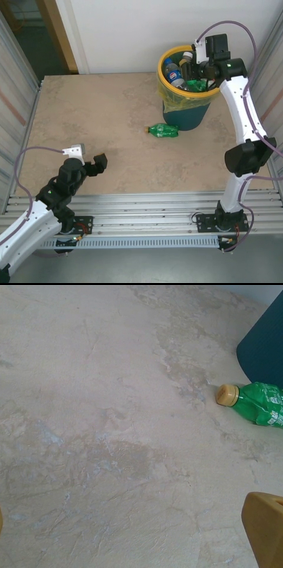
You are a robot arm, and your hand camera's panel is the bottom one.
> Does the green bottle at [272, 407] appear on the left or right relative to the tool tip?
right
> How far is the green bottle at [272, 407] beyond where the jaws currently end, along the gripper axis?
24.0 cm
